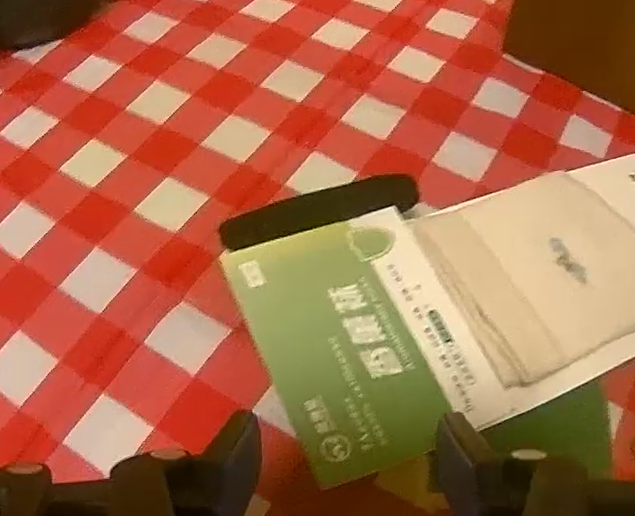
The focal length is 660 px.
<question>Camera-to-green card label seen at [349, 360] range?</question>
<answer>The estimated depth of the green card label seen at [349, 360] from the camera is 21.6 cm.</answer>
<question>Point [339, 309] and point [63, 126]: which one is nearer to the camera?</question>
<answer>Between point [63, 126] and point [339, 309], the nearer to the camera turns out to be point [339, 309].</answer>
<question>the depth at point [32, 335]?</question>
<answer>The camera is separated from point [32, 335] by 26.8 cm.</answer>
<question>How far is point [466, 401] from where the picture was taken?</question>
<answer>From the lens, point [466, 401] is about 21.2 cm away.</answer>
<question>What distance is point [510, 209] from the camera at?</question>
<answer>Point [510, 209] is at a depth of 25.8 cm.</answer>
